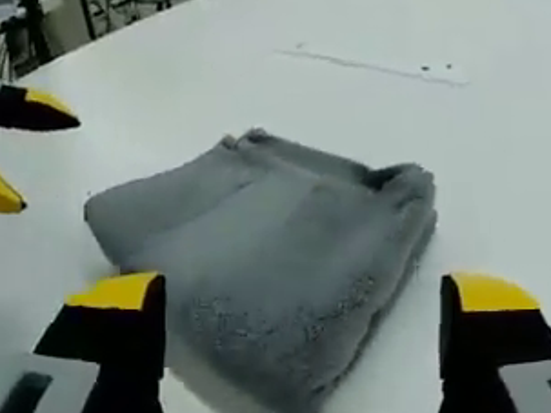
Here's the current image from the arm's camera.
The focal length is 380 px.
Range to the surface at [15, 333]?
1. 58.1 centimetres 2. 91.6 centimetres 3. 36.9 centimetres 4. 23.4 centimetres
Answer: 4
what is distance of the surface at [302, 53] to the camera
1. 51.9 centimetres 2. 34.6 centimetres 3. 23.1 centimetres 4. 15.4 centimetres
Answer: 1
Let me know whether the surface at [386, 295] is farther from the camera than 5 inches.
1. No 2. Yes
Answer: 2
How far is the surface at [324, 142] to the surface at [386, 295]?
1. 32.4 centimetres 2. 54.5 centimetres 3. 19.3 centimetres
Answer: 3
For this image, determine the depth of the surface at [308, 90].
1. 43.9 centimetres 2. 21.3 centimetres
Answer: 1
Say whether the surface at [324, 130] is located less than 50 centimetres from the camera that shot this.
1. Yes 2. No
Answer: 1
